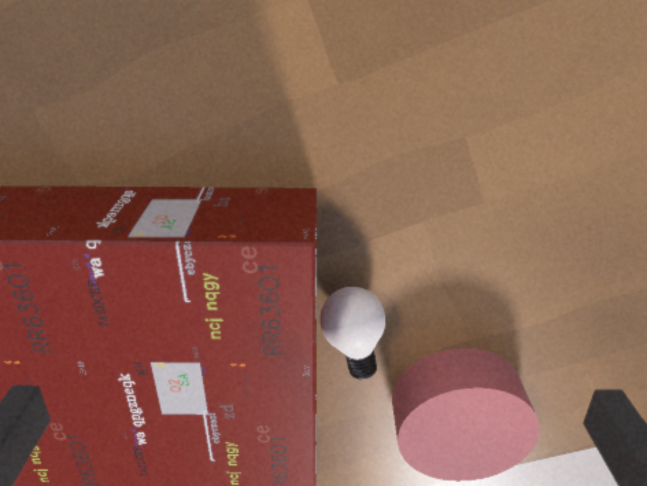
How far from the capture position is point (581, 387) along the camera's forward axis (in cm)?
23.5

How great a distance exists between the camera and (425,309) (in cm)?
21.3

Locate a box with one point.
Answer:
[117,327]

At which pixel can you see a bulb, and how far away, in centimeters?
(354,327), 18.7 centimeters

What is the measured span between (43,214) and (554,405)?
228 millimetres

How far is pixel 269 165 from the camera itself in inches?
7.13

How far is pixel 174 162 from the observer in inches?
7.12

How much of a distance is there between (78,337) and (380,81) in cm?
12.9

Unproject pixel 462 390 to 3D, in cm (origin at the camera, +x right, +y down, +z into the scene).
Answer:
(5.5, 5.8, 20.5)

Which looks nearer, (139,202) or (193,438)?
(139,202)

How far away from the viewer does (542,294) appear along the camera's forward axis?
209 millimetres

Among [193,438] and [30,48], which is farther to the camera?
[193,438]

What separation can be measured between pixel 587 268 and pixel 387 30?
120 mm

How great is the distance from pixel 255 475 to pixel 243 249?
0.347 feet

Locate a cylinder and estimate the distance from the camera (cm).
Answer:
(462, 415), 21.2 cm

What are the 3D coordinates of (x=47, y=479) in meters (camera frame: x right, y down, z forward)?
(-0.112, 0.096, 0.209)

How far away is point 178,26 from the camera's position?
6.22 inches

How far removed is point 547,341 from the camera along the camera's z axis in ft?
0.726

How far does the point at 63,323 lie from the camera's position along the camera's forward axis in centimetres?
16.7
